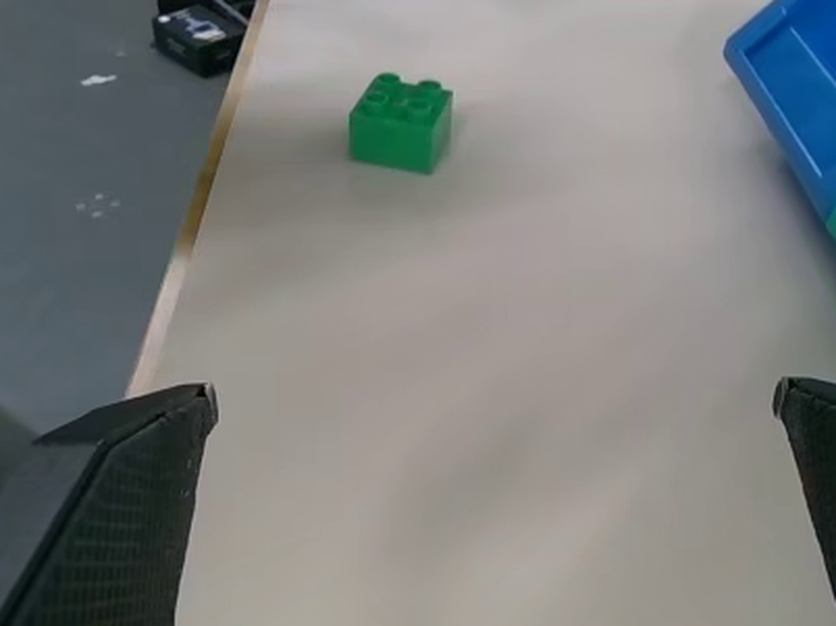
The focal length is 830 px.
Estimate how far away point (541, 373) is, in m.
0.228
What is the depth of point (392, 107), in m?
0.294
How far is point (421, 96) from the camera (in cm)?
29.7
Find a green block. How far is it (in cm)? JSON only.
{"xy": [398, 121], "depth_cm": 28.8}
